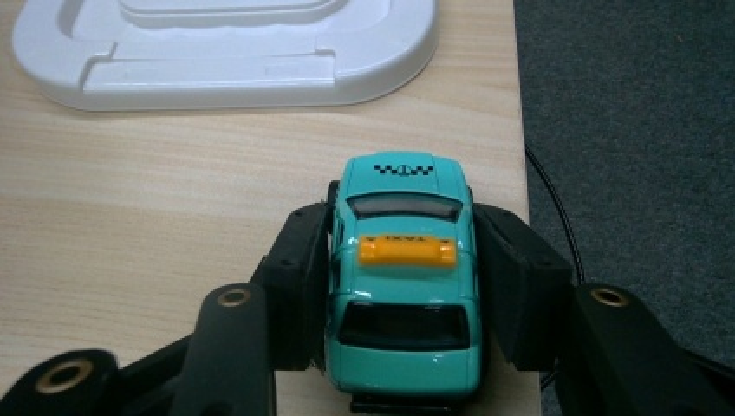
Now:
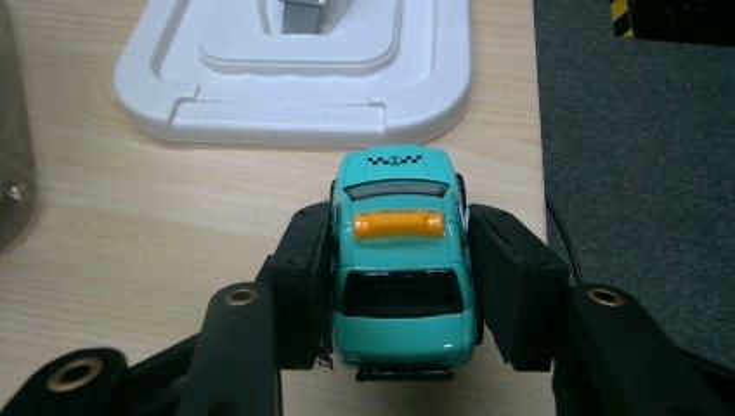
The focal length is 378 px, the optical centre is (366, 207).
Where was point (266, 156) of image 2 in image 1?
[200, 122]
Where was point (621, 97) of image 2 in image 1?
[611, 56]
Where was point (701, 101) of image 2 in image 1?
[693, 55]
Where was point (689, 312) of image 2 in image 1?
[682, 271]
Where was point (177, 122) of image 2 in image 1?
[90, 87]
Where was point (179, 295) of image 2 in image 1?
[96, 289]
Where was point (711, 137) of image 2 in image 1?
[703, 92]
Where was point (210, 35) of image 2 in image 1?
out of view
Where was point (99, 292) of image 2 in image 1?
[0, 291]
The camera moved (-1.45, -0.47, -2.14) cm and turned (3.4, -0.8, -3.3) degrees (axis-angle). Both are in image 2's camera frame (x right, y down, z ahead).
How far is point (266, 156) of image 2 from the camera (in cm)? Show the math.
In image 1: (200, 122)
Lens distortion: small
Corrected for the turn = (200, 122) rotated by (-3.4, 0.8, 3.3) degrees = (213, 137)
Disparity in x = 213 - 266 = -53 px
Pixels from centre = 213 - 366 = -153 px
Depth = (focal length * move right - pixels from centre * move ahead) / disparity = (378 * (-1.45) - (-153) * (-2.14)) / (-53) = (-548.1 - 327.42) / (-53) = -875.52 / (-53) = 16.5 cm
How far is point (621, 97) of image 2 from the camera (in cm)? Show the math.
In image 1: (611, 56)
Lens distortion: small
Corrected for the turn = (611, 56) rotated by (-3.4, 0.8, 3.3) degrees = (621, 94)
Disparity in y = 94 - 97 = -3 px, too small to triangulate
Depth by eye ≈ 98.6 cm
